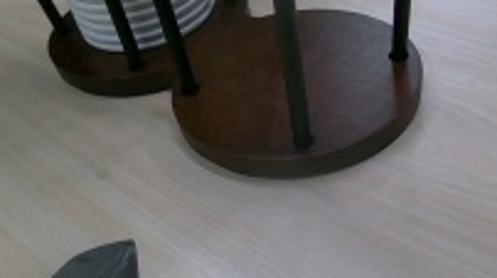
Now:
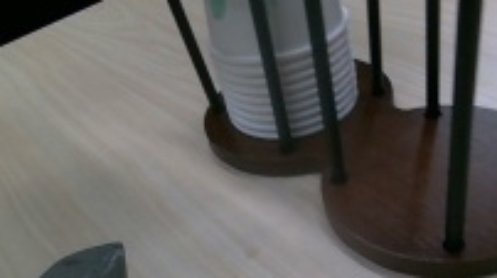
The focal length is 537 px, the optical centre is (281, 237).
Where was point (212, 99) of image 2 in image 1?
[57, 23]
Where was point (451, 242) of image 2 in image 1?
[299, 138]
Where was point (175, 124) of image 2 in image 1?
[18, 52]
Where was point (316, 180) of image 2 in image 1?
[168, 95]
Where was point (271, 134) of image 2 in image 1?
[119, 50]
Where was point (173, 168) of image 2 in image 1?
[17, 98]
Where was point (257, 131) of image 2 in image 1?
[103, 49]
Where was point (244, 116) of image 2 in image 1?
[86, 33]
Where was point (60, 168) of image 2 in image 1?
out of view
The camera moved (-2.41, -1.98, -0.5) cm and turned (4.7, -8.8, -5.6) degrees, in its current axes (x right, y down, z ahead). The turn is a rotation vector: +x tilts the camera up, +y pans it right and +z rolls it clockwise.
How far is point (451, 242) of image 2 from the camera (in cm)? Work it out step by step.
In image 1: (299, 138)
Lens distortion: small
Without the rotation = (299, 138) rotated by (-4.7, 8.8, 5.6) degrees = (389, 188)
Disparity in x = 389 - 451 = -62 px
Pixels from centre = 389 - 281 = 108 px
Depth = (focal length * move right - pixels from centre * move ahead) / disparity = (537 * (-2.41) - 108 * (-0.5)) / (-62) = (-1294.17 - (-54)) / (-62) = -1240.17 / (-62) = 20.0 cm
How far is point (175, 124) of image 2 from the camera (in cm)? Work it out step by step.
In image 1: (18, 52)
Lens distortion: small
Without the rotation = (18, 52) rotated by (-4.7, 8.8, 5.6) degrees = (134, 90)
Disparity in x = 134 - 175 = -41 px
Pixels from centre = 134 - 281 = -147 px
Depth = (focal length * move right - pixels from centre * move ahead) / disparity = (537 * (-2.41) - (-147) * (-0.5)) / (-41) = (-1294.17 - 73.5) / (-41) = -1367.67 / (-41) = 33.4 cm
